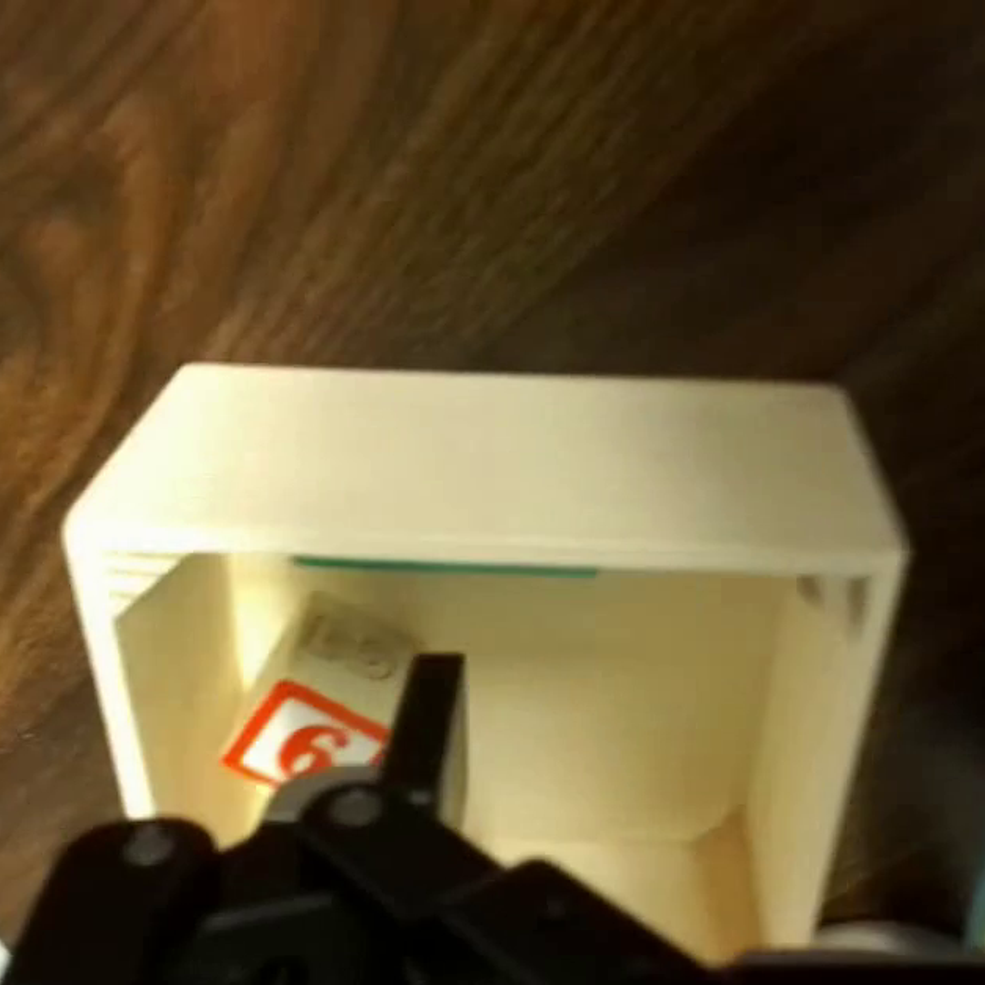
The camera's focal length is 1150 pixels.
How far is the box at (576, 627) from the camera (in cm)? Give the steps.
True size ≈ 13.5 cm
Endpoints: (75, 506), (869, 698)
Apparent size = √((869 - 75)² + (698 - 506)²) = 817 px
Depth = focal length × true size / apparent size = 1150 × 13.5 / 817 = 19.0 cm
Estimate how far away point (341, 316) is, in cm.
22.7
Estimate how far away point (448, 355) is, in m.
0.231
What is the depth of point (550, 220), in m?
0.215
